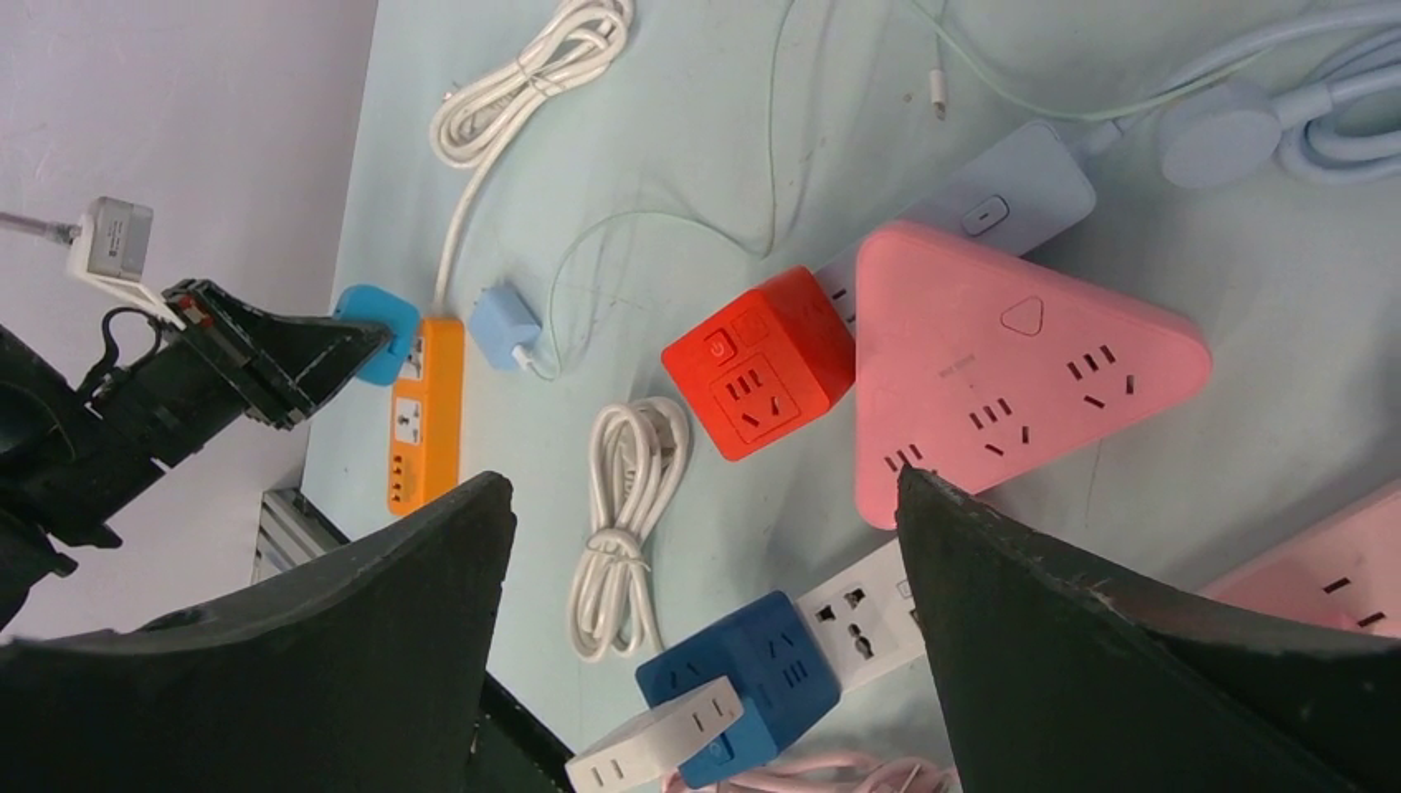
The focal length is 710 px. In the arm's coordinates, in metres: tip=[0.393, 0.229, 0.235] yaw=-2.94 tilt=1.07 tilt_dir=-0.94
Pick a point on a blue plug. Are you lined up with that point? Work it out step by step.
Blue plug: pixel (384, 311)
Spot straight below the gripper: (970, 453)
Gap right in the picture ≈ -0.396 m
Gap up in the picture ≈ 0.091 m
Picture right, in the arm's axes = (cos(yaw), sin(yaw)) = (cos(-2.94), sin(-2.94)) = (-0.980, -0.200)
Picture up, in the arm's axes = (-sin(yaw), cos(yaw)) = (0.200, -0.980)
Move = gap right × picture right + gap up × picture up = -0.396 × (-0.980, -0.200) + 0.091 × (0.200, -0.980) = (0.406, -0.010) m
New position = tip + move = (0.393, 0.229) + (0.406, -0.010) = (0.799, 0.219) m
Distance to move = √(0.406² + (-0.010)²) = 0.406 m
Lined up (within 0.02 m)? 0.406 ≥ 0.02, so no
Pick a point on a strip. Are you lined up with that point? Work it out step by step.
Strip: pixel (428, 435)
Spot straight below the gripper: (970, 453)
Gap right in the picture ≈ -0.408 m
Gap up in the picture ≈ 0.003 m
Picture right, in the arm's axes = (cos(yaw), sin(yaw)) = (cos(-2.94), sin(-2.94)) = (-0.980, -0.200)
Picture up, in the arm's axes = (-sin(yaw), cos(yaw)) = (0.200, -0.980)
Move = gap right × picture right + gap up × picture up = -0.408 × (-0.980, -0.200) + 0.003 × (0.200, -0.980) = (0.400, 0.079) m
New position = tip + move = (0.393, 0.229) + (0.400, 0.079) = (0.793, 0.308) m
Distance to move = √(0.400² + 0.079²) = 0.408 m
Lined up (within 0.02 m)? 0.408 ≥ 0.02, so no
